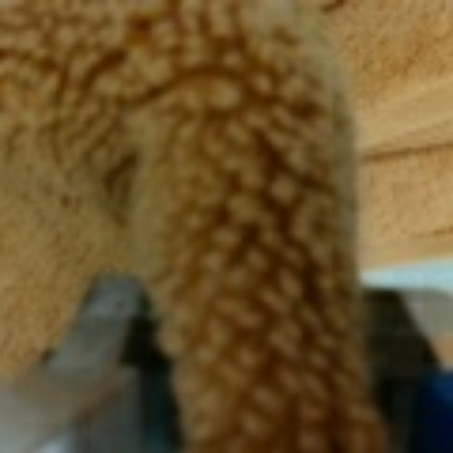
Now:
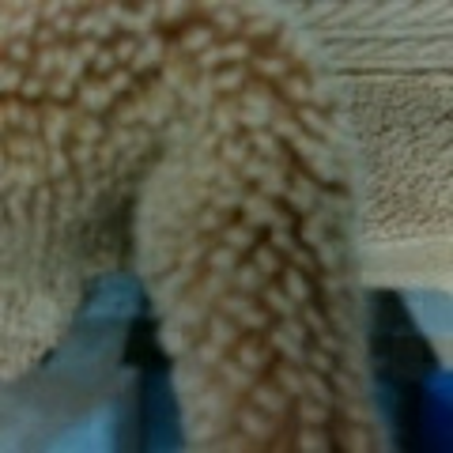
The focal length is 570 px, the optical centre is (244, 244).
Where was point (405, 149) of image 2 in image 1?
out of view
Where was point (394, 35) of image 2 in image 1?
out of view
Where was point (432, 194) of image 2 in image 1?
out of view
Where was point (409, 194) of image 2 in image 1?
out of view
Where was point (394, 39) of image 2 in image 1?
out of view
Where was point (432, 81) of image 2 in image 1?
out of view
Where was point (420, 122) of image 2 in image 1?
out of view
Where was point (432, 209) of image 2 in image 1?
out of view
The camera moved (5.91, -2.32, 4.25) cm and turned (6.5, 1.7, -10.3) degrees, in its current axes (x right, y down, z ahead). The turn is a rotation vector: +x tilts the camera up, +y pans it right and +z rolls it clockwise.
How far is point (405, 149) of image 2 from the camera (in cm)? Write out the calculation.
Match in image 1: out of view, so can't triangulate
Depth by eye: about 12.7 cm
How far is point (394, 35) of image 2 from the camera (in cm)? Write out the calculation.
Match in image 1: out of view, so can't triangulate
Depth by eye: about 11.2 cm
